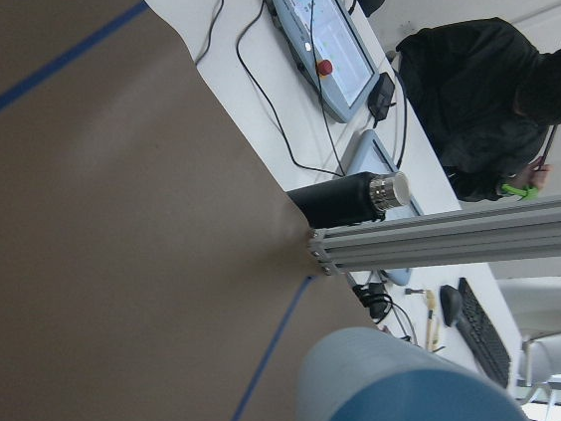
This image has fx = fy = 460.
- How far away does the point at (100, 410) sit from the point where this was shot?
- 42.3 centimetres
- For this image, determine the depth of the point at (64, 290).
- 40.0 centimetres
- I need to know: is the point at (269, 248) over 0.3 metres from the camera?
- yes
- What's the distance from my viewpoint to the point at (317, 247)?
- 61.4 centimetres
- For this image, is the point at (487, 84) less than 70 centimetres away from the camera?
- no
